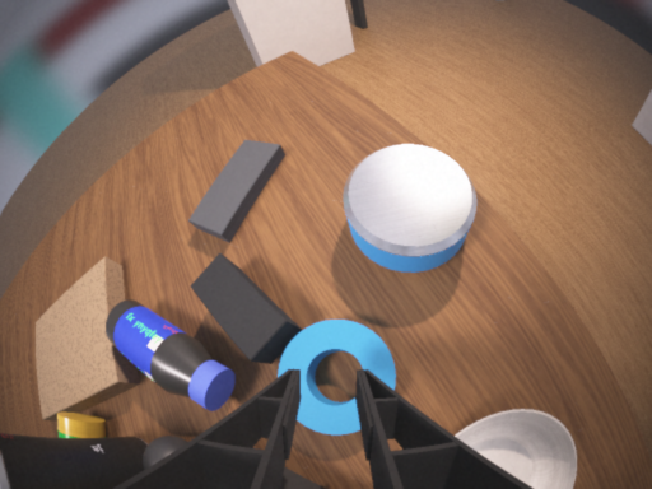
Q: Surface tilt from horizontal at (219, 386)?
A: About 90°.
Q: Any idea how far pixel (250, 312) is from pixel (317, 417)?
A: About 0.07 m.
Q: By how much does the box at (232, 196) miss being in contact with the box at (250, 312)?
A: About 0.03 m.
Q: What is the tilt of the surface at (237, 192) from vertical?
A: About 89°.
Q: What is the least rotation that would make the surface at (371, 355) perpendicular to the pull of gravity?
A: About 0°.
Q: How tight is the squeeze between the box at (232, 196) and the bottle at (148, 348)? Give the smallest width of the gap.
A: About 0.08 m.
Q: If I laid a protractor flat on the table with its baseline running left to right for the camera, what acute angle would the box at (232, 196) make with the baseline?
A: About 64°.
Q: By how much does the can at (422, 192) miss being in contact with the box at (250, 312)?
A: About 0.06 m.
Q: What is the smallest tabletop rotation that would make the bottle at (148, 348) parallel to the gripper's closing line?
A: About 20°.
